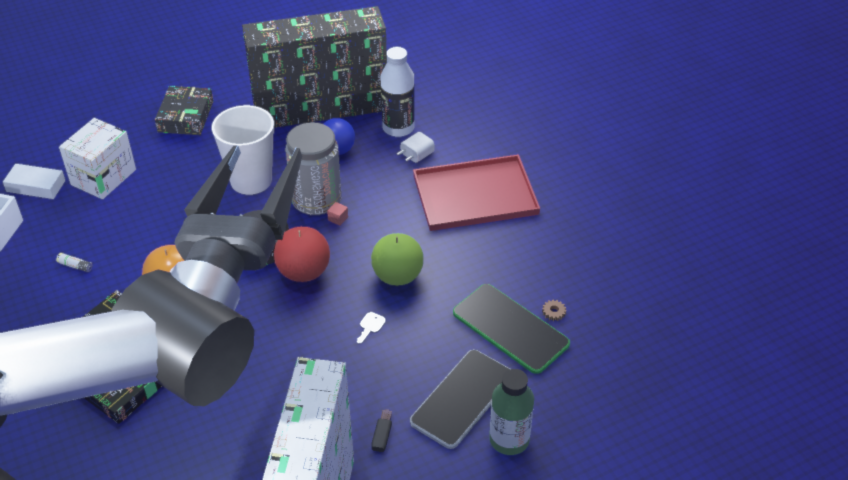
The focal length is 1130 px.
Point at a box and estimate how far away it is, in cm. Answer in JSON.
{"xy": [184, 110], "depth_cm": 178.8}
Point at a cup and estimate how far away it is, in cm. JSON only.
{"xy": [253, 154], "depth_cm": 162.7}
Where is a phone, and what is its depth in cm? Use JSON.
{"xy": [459, 399], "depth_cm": 142.2}
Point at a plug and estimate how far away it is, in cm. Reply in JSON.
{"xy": [382, 431], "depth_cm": 138.5}
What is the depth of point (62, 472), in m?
1.359
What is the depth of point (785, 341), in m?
1.496
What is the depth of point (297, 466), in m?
1.137
